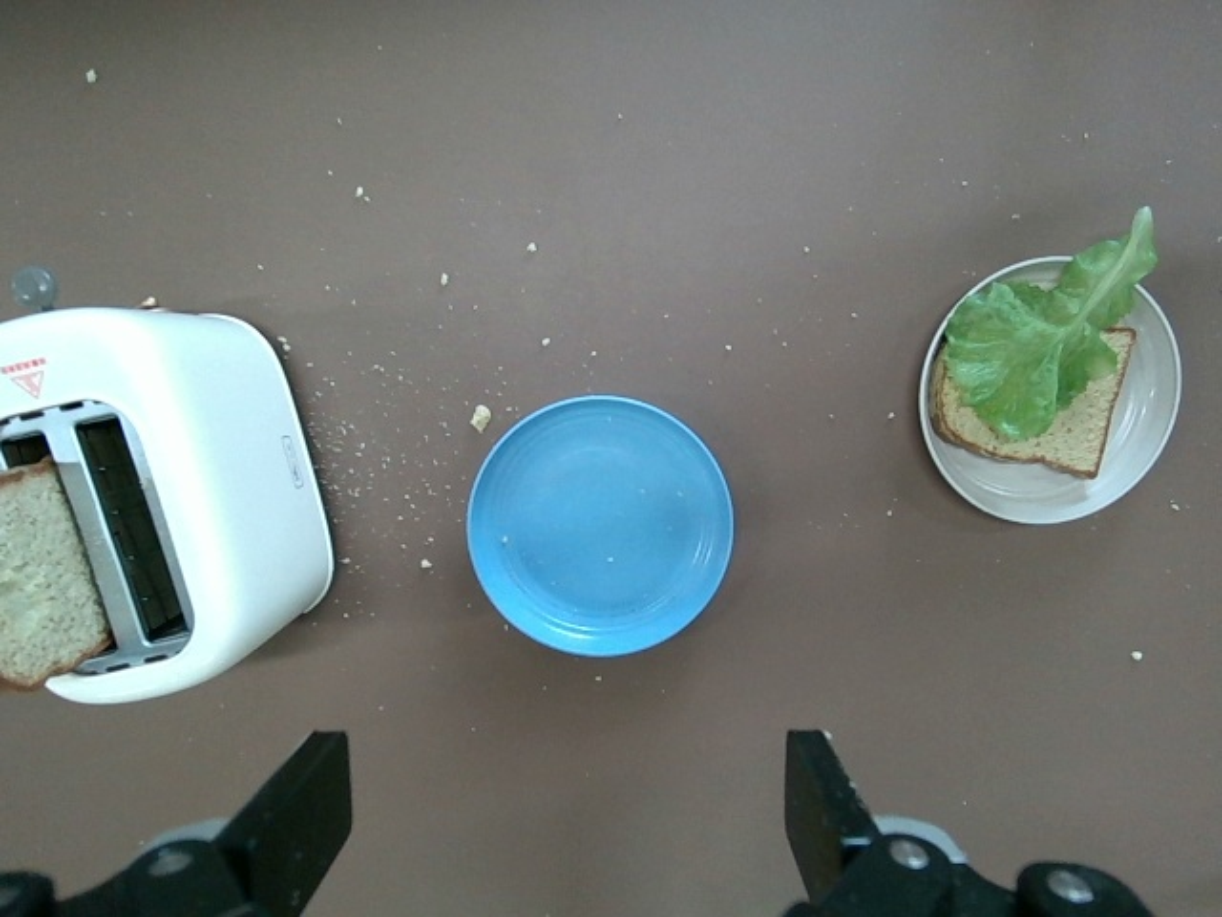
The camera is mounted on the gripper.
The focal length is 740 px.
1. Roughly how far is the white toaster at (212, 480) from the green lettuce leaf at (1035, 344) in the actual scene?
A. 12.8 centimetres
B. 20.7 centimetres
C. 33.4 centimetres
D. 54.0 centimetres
D
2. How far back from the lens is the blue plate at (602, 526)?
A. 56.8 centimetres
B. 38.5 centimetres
A
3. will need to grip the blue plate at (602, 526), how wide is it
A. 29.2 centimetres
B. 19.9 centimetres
B
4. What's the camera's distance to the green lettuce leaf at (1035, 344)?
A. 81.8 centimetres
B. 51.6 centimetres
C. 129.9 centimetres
B
